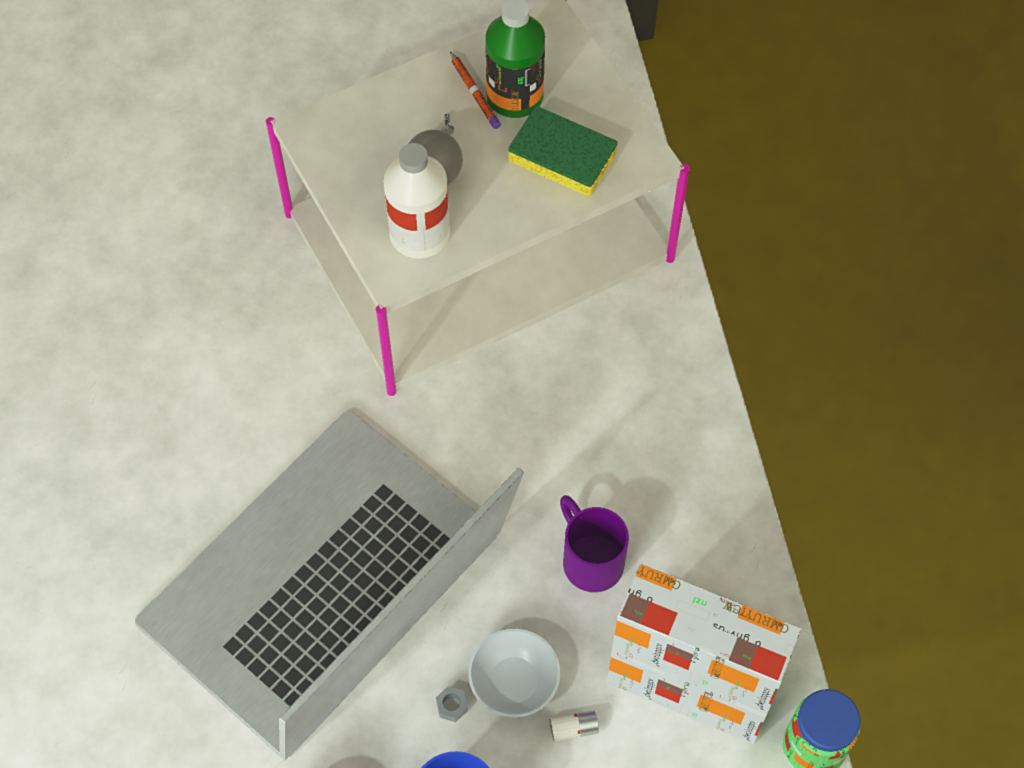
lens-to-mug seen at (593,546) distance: 6.6 ft
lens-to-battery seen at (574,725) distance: 6.2 ft
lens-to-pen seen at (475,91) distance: 6.8 ft
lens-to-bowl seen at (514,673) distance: 6.4 ft
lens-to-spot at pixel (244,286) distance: 7.2 ft
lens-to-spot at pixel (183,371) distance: 7.0 ft
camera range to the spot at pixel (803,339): 10.1 ft
